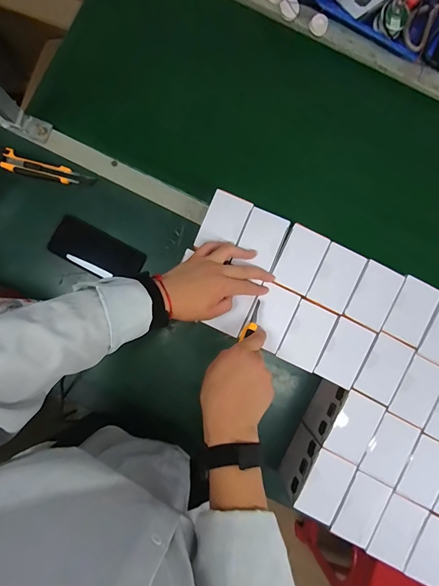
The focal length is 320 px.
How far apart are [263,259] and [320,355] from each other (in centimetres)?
17.1

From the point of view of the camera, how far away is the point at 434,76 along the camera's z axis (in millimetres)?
639

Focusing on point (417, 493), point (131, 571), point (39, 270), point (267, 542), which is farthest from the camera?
point (39, 270)

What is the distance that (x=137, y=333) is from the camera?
389 mm

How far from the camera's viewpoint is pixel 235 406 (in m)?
0.36

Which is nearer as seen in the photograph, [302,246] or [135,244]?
[302,246]

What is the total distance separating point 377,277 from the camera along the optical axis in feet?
1.63

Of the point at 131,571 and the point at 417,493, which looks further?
the point at 417,493

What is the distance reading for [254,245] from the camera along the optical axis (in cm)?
49.8

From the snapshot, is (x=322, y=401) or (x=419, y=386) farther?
(x=322, y=401)

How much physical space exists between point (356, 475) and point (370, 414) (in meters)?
0.09

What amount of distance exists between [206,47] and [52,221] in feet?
1.76

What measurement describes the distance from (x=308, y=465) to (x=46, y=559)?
379mm

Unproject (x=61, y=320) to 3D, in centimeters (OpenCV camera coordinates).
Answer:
(-16.4, 2.8, 33.3)

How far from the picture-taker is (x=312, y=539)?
1.22 meters

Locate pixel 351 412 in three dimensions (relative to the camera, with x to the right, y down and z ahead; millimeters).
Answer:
(201, 183, 488)

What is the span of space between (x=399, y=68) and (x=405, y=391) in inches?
24.05

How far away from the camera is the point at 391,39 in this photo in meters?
0.61

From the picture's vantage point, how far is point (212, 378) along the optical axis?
0.38 metres

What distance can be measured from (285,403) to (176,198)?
1.435 feet

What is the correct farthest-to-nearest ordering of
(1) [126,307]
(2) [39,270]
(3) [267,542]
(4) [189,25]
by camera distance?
(4) [189,25] → (2) [39,270] → (1) [126,307] → (3) [267,542]

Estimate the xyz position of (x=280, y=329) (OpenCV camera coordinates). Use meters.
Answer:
(0.094, 0.056, 0.491)

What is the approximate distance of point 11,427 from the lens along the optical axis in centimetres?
31.6
